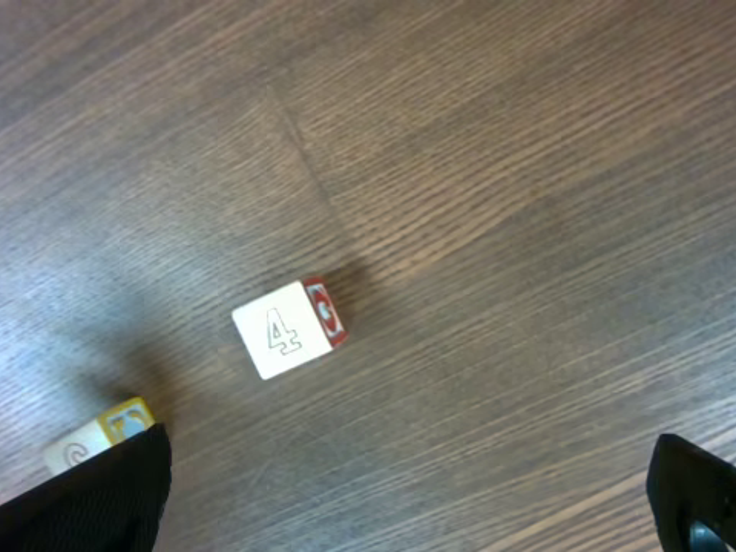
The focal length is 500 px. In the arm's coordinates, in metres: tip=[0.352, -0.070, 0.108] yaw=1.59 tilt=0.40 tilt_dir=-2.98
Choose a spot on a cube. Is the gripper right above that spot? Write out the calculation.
Cube: at (289, 324)
Going straight down, the gripper lands at: (427, 345)
Gap right in the picture: about -0.051 m
Gap up in the picture: about 0.013 m
Picture right, in the arm's axes = (cos(yaw), sin(yaw)) = (cos(1.59), sin(1.59)) = (-0.019, 1.000)
Picture up, in the arm's axes = (-sin(yaw), cos(yaw)) = (-1.000, -0.019)
Move = gap right * picture right + gap up * picture up = -0.051 * (-0.019, 1.000) + 0.013 * (-1.000, -0.019) = (-0.012, -0.051) m
Goal = tip + move = (0.352, -0.070) + (-0.012, -0.051) = (0.340, -0.121) m
Length of the move = sqrt((-0.012)^2 + (-0.051)^2) = 0.052 m
Lined up (within 0.02 m)? 0.052 >= 0.02, so no
